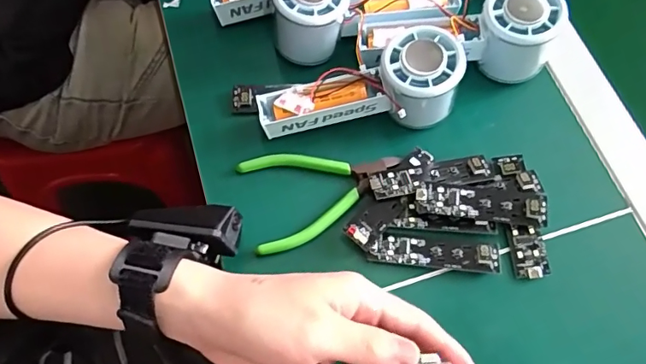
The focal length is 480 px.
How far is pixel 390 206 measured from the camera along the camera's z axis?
13.87 inches

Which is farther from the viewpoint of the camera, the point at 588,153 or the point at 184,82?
the point at 184,82

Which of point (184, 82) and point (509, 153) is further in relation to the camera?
point (184, 82)

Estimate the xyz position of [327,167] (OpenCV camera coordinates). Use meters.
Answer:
(0.004, -0.011, 0.366)

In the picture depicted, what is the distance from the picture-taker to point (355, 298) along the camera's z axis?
262mm

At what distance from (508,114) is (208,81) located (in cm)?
25.4

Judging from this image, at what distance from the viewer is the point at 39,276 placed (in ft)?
0.936

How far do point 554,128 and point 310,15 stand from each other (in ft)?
0.683

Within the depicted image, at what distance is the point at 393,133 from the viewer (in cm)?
38.1

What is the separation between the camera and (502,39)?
14.17 inches

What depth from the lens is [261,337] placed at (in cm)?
24.0

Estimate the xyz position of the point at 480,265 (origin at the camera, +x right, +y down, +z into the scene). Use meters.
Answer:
(0.109, 0.058, 0.336)

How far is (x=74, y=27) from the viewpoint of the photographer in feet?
1.907

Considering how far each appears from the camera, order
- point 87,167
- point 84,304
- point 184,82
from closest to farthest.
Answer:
point 84,304
point 184,82
point 87,167

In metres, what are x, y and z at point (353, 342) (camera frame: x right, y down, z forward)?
(0.015, 0.080, 0.242)

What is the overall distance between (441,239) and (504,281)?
5.1 centimetres

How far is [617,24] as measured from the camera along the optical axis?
504mm

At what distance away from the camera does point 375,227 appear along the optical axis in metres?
0.345

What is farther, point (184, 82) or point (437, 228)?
point (184, 82)

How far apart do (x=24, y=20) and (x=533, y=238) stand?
564mm

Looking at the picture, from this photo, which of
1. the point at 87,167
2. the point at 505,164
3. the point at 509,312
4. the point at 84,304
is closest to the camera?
the point at 84,304

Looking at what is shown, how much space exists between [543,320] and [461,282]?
59 mm

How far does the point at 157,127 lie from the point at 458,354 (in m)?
0.521
